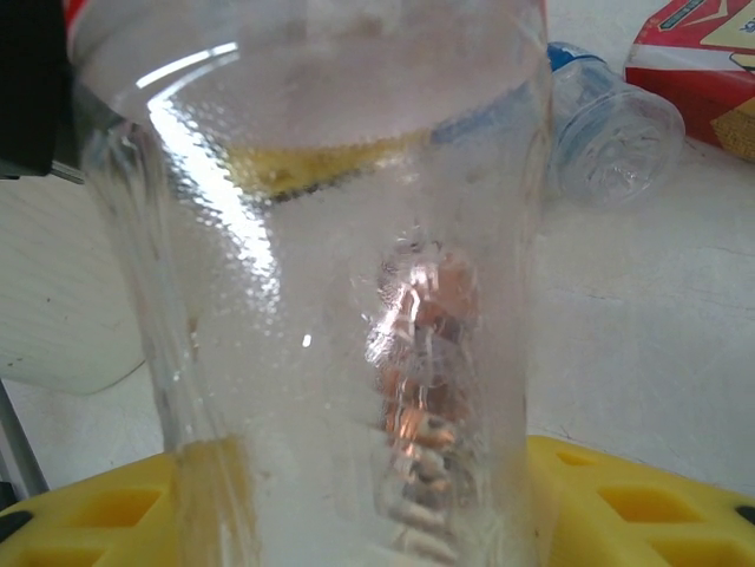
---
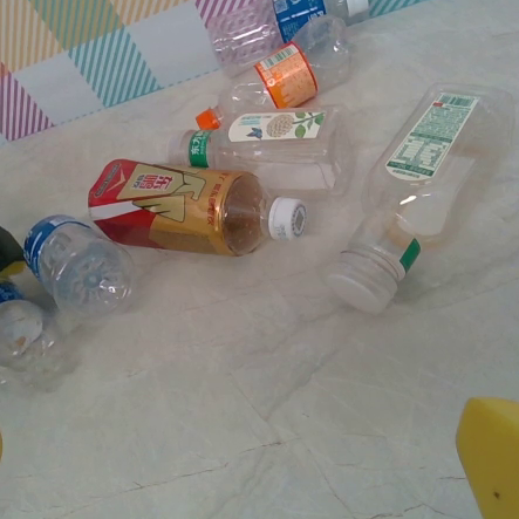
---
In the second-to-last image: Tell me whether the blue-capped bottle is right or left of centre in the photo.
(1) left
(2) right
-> (2)
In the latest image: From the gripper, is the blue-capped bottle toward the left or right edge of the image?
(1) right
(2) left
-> (2)
